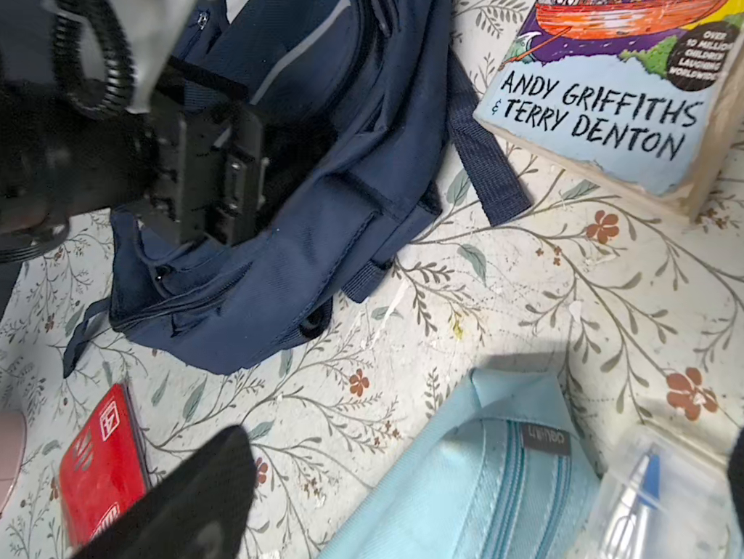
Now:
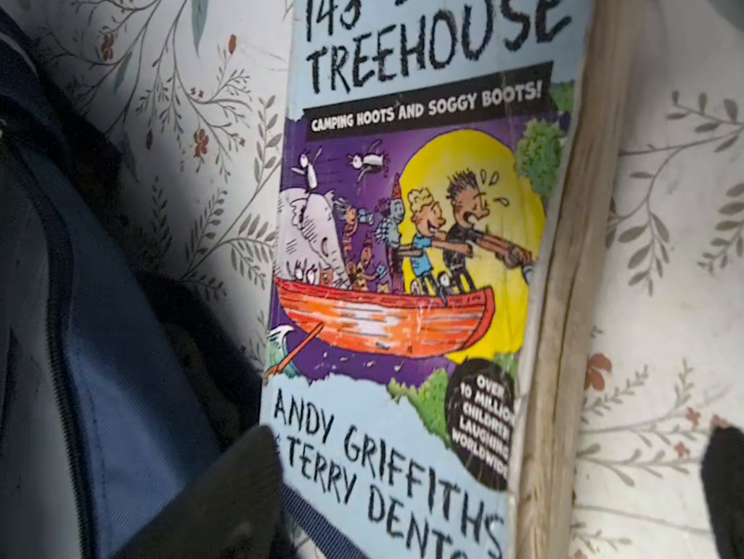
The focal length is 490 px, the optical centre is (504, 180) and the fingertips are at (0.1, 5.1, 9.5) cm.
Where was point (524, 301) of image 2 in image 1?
out of view
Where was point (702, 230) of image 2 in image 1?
out of view
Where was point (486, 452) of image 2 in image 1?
[698, 72]
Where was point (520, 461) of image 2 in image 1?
[728, 71]
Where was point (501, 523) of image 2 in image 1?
[701, 105]
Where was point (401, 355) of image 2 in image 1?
[637, 35]
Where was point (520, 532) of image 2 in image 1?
[714, 111]
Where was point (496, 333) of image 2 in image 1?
[729, 5]
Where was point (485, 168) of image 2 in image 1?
out of view
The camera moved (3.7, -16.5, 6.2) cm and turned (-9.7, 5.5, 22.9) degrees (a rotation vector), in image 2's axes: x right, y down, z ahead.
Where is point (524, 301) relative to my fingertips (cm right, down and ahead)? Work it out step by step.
In image 1: out of view, so can't triangulate
Depth ≈ 12.4 cm
Right of the camera ≈ 0.5 cm
Down from the camera ≈ 2.9 cm
Offset = (right, down, depth) − fingertips = (0.5, 2.9, 12.4) − (0.1, 5.1, 9.5) = (0.4, -2.2, 2.9) cm
Between the fingers? no
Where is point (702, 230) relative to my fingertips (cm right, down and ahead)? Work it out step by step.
In image 1: out of view, so can't triangulate
Depth ≈ 13.6 cm
Right of the camera = (x − centre x) × depth / focal length = (702 − 504) × 13.6 / 490 = 5.5 cm
Down from the camera = (y − centre y) × depth / focal length = (230 − 180) × 13.6 / 490 = 1.4 cm
Offset = (right, down, depth) − fingertips = (5.5, 1.4, 13.6) − (0.1, 5.1, 9.5) = (5.4, -3.7, 4.1) cm
Between the fingers? no
